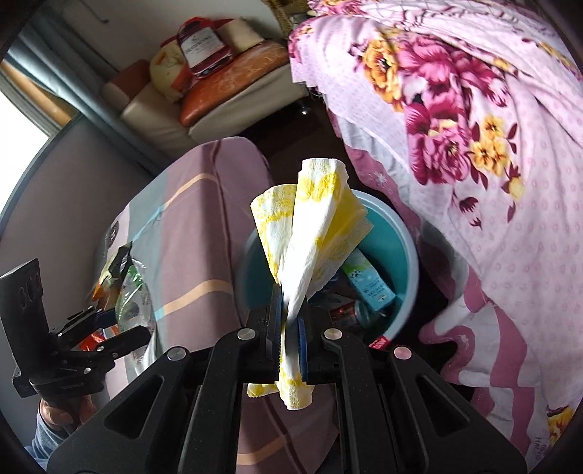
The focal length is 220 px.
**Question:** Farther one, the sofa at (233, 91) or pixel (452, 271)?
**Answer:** The sofa at (233, 91).

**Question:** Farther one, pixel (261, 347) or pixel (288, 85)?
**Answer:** Pixel (288, 85).

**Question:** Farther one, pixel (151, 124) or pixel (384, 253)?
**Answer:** Pixel (151, 124).

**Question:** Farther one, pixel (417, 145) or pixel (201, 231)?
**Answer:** Pixel (201, 231).

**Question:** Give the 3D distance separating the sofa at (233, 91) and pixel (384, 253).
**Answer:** About 976 mm.

